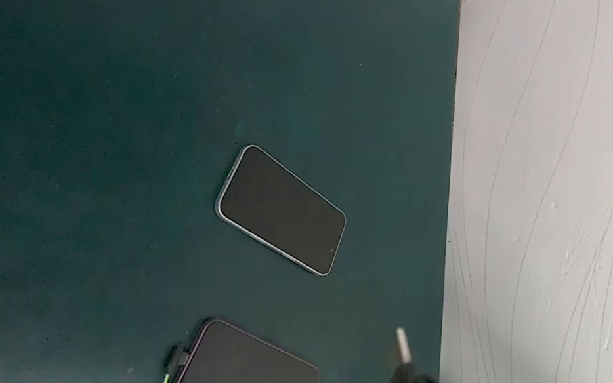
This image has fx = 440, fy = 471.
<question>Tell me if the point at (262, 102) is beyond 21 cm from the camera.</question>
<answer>Yes.</answer>
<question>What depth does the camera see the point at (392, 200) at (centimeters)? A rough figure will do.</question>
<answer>58 cm.</answer>
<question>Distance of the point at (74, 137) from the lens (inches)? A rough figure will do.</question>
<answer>14 in.</answer>
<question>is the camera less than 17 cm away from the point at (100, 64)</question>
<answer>No.</answer>
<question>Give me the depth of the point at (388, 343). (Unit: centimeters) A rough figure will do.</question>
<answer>57 cm.</answer>
